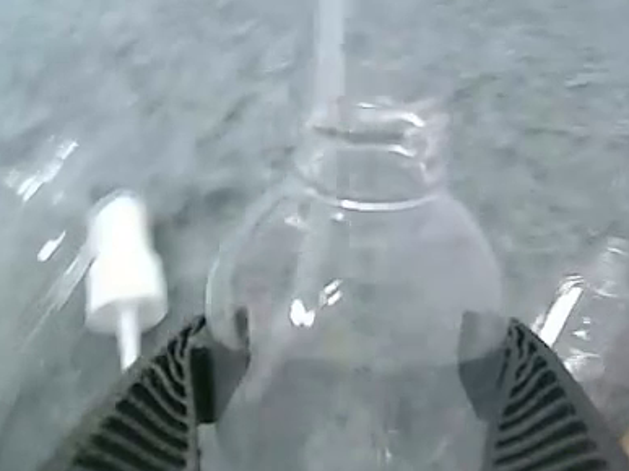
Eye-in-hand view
Prompt: Find the distance between the point at (62, 70) and the camera. (in metres) Return JSON.
Response: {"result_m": 0.29}

Prompt: I need to know: is the point at (93, 250) nearer the camera than the point at (182, 77) is? Return JSON.
Response: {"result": true}

Prompt: Is the point at (0, 189) nearer to the camera than the point at (158, 31), or the other way round? Return JSON.
Response: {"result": "point at (0, 189)"}

Prompt: depth of the point at (4, 143)
(in metres) Return JSON.
Response: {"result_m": 0.27}

